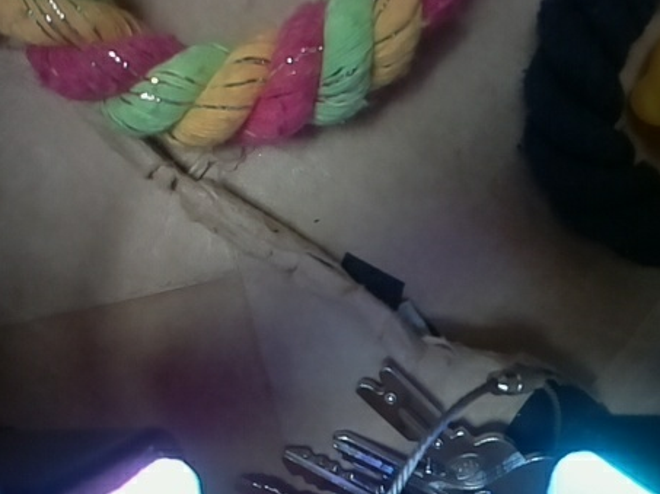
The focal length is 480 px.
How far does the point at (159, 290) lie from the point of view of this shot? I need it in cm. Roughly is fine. 10 centimetres
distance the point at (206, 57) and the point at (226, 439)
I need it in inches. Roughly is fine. 3 inches
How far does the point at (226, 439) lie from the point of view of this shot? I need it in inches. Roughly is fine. 4 inches
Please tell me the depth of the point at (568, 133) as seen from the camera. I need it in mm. 81 millimetres
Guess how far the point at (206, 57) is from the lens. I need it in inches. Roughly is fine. 3 inches
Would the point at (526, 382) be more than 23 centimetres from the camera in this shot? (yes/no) no
